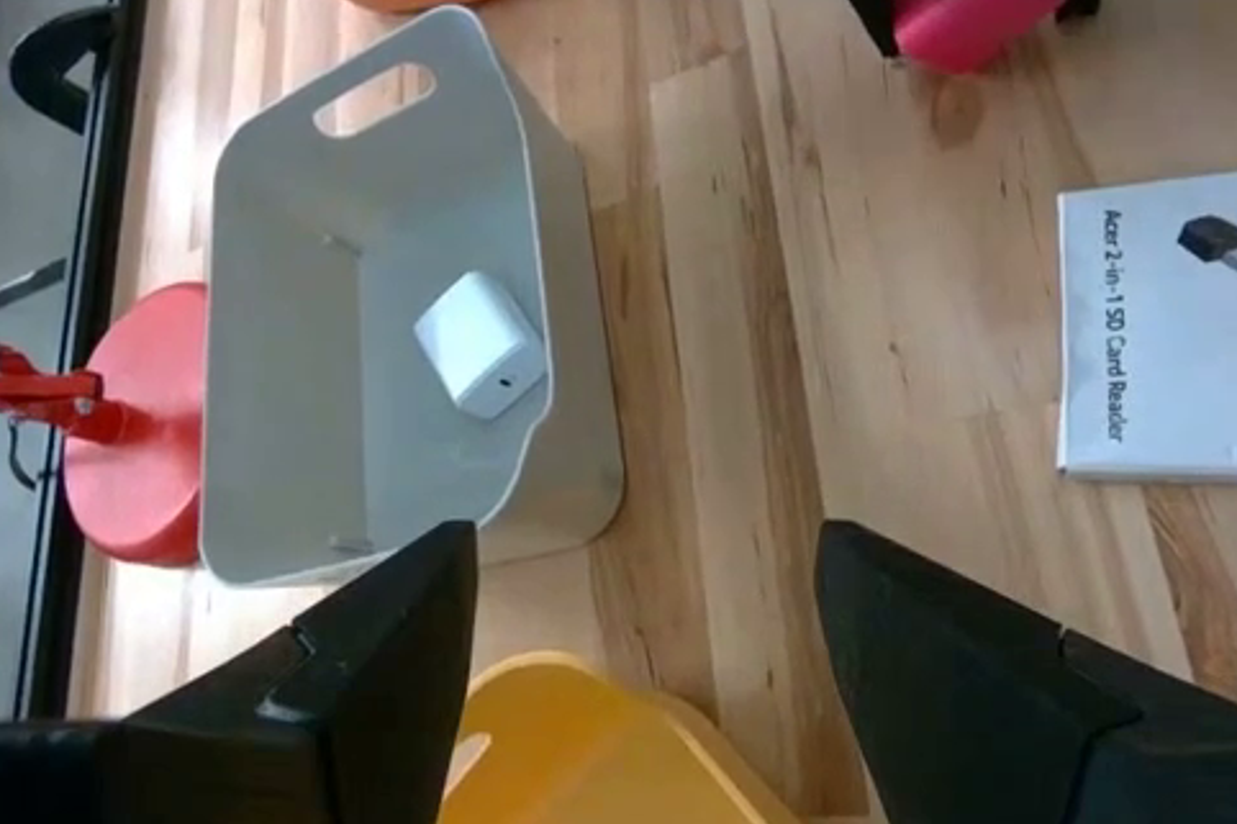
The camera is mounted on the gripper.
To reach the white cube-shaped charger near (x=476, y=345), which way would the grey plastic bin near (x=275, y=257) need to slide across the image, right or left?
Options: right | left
right
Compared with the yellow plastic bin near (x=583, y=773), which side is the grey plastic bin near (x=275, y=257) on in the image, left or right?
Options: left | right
left
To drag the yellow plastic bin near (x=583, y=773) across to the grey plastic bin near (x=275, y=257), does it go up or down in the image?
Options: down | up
up
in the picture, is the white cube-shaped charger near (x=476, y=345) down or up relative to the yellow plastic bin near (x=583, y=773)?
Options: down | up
up
